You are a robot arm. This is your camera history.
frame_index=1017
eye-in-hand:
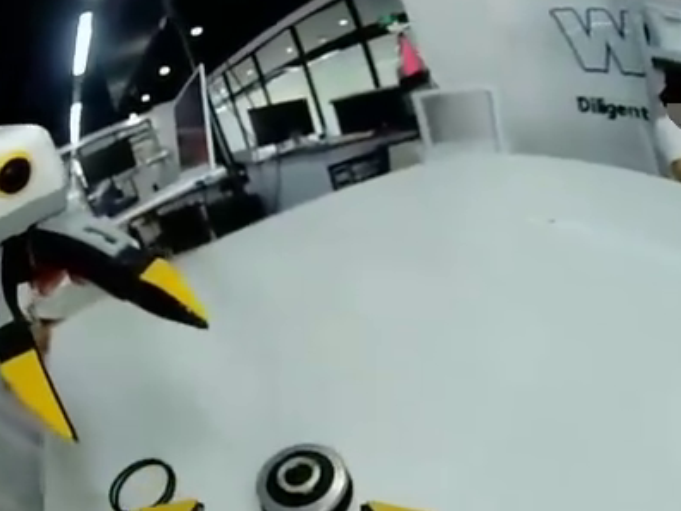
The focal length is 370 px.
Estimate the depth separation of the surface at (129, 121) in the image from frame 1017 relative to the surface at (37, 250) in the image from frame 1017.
3771mm

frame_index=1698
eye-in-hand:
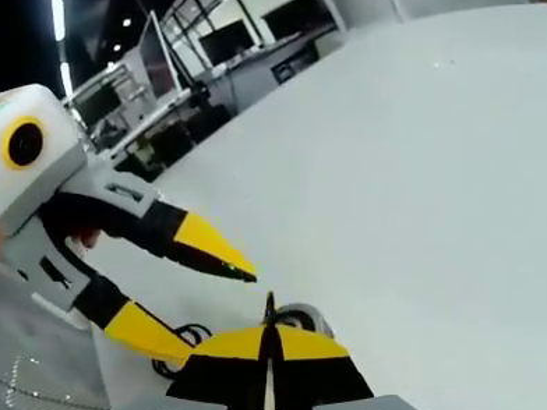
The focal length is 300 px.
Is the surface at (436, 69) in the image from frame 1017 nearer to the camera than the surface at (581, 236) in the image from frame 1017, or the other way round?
the surface at (581, 236) in the image from frame 1017

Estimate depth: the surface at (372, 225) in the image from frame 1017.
517mm

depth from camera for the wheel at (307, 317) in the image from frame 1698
146mm

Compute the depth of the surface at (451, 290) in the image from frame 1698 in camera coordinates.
136mm

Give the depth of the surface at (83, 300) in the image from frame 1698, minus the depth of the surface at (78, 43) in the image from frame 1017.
-1970mm

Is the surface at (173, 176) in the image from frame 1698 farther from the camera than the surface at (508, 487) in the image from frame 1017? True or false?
true

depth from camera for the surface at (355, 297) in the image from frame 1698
166mm

